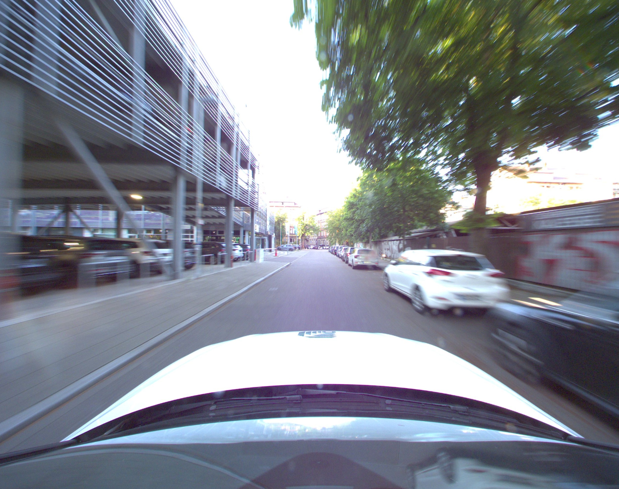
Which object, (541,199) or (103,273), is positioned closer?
(103,273)

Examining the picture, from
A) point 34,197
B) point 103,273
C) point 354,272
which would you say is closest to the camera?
point 103,273

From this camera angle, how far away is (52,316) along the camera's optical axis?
4.23 meters

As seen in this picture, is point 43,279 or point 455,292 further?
point 43,279

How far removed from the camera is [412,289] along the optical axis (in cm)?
574

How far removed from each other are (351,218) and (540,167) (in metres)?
16.7

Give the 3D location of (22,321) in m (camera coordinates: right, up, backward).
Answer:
(-4.93, -1.30, -3.93)

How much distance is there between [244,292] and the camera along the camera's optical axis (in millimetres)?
7468

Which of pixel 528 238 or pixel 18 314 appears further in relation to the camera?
pixel 528 238

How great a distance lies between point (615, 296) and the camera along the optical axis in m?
1.97

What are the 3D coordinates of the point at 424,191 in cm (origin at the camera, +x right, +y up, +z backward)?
(721, 335, -1512)

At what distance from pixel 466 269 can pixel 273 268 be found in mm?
10965

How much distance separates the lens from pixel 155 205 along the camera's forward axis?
73.9 ft

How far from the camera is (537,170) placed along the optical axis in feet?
32.5

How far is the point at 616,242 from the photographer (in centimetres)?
530

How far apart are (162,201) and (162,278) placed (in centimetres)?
1374

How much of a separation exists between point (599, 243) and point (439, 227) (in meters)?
9.80

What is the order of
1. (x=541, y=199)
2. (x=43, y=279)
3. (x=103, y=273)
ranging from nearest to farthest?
(x=43, y=279)
(x=103, y=273)
(x=541, y=199)

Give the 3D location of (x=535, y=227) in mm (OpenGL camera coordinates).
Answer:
(6953, 471, -7278)

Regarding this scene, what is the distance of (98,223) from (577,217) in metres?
41.5

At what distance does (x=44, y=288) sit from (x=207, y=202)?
14.5m

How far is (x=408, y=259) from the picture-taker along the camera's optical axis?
6.36 meters

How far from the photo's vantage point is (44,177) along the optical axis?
14072mm
